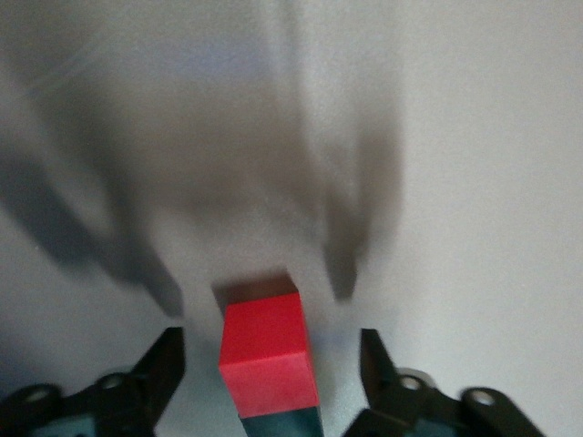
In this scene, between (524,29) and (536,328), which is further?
(536,328)

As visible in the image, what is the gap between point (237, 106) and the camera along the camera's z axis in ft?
0.385

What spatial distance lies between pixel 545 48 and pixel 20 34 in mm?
162

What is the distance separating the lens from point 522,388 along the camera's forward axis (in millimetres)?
214

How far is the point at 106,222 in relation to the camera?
136 millimetres

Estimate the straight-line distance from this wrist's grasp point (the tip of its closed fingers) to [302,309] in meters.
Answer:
0.026

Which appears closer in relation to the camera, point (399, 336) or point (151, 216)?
point (151, 216)

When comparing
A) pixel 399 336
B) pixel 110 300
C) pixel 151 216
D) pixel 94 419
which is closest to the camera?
pixel 94 419

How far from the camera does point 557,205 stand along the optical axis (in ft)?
0.480

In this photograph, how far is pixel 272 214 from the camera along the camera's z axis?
0.459 feet

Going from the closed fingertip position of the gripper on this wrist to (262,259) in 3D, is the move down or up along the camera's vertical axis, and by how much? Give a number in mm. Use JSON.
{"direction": "up", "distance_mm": 47}

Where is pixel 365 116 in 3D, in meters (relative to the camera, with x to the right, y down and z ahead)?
(0.025, -0.037, 0.122)

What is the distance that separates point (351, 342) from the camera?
18.2cm

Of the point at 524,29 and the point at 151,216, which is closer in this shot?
the point at 524,29

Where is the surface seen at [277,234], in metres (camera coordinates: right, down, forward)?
(-0.007, 0.005, 0.145)

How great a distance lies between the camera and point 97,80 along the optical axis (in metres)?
0.110

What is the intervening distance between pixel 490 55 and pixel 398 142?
3.9cm

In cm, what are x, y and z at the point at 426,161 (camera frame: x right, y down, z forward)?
(5.0, -2.3, 13.2)

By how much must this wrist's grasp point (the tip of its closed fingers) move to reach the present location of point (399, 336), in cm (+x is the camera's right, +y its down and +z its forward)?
(6.5, -0.3, 1.7)

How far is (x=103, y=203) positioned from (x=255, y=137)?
0.063 meters

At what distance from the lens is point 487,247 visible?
0.510 feet

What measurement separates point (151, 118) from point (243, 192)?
0.040m

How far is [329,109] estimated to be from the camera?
120mm

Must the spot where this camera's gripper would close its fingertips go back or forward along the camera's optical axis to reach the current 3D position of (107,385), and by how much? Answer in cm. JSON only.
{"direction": "back", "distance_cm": 5.7}

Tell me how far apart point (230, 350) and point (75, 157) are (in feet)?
0.295

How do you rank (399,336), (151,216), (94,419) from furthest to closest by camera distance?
(399,336), (151,216), (94,419)

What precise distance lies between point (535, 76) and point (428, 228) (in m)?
0.065
